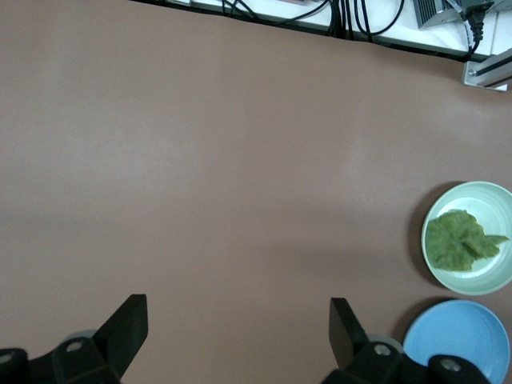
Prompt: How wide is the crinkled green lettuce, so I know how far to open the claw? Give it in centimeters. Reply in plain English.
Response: I'd put it at 11.3 centimetres.

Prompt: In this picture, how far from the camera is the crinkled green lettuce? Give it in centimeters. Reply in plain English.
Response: Close to 54.2 centimetres.

